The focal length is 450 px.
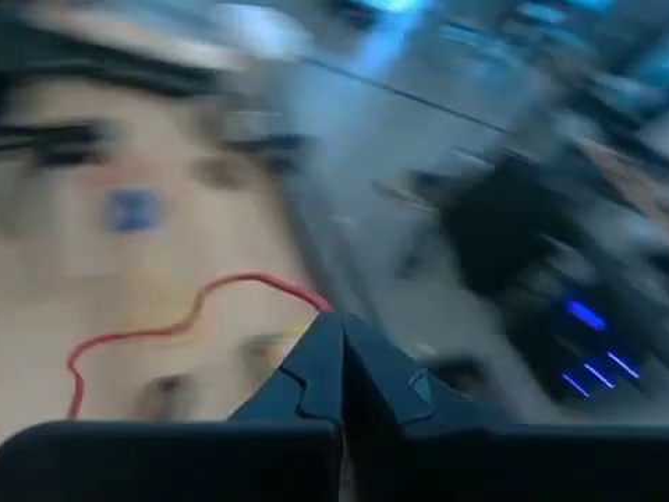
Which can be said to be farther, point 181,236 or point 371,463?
point 181,236

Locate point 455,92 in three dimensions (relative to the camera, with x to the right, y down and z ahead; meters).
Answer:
(1.004, -1.331, 3.868)

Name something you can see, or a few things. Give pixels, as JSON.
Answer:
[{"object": "red rubber band", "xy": [160, 332]}]

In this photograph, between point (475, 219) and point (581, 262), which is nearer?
point (581, 262)

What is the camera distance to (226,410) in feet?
1.361

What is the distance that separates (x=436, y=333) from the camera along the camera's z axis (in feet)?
6.856

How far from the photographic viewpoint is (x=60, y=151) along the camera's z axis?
13.55 inches

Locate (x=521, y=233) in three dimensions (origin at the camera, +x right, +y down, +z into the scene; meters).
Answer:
(0.920, -0.085, 2.293)

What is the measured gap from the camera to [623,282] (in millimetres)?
2188

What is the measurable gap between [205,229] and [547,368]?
7.330 ft

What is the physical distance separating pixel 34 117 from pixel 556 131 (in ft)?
9.653

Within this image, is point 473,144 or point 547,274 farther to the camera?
point 473,144

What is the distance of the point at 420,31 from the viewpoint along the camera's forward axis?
4.057m

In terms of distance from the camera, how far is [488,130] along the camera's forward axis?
3.572m

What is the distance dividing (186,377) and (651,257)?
8.238ft

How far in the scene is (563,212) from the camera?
2282 mm

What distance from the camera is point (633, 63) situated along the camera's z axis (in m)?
2.776

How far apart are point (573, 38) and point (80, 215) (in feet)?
11.555
